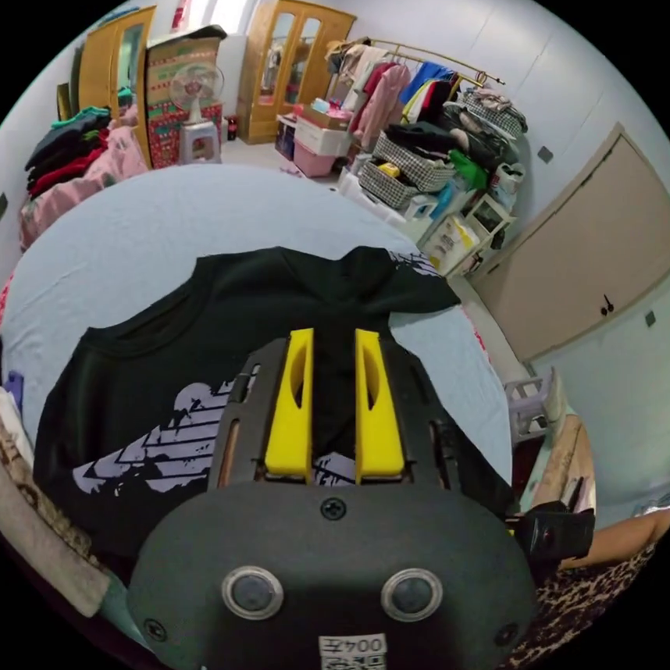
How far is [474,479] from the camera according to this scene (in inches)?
9.22

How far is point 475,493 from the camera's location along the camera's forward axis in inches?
8.86

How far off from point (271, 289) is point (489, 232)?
1653mm

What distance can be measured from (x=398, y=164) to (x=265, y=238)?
1126 mm

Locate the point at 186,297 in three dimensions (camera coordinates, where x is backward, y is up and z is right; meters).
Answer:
(-0.234, 0.047, -0.184)

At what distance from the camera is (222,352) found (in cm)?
22.2

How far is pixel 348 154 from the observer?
1.681 m

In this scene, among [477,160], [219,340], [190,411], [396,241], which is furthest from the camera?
[477,160]

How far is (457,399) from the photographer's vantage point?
11.25 inches

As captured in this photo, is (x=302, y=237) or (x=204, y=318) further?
(x=302, y=237)

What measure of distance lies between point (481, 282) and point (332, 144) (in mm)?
1841

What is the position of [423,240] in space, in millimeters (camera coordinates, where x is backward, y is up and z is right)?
(-1416, 668, 631)

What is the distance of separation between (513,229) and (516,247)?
0.581 ft

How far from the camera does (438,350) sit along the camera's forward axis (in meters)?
0.314

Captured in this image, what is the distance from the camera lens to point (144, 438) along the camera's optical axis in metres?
0.157

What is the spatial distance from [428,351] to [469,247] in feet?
4.384

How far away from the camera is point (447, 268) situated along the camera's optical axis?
144.9cm

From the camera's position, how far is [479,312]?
1717 millimetres

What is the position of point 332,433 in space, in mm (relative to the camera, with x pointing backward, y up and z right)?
(-220, -104, -3)

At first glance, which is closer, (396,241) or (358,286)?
(358,286)

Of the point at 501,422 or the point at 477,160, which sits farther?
the point at 477,160

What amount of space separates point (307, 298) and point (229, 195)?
0.274m

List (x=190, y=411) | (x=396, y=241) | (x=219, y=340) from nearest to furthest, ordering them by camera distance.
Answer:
(x=190, y=411) < (x=219, y=340) < (x=396, y=241)
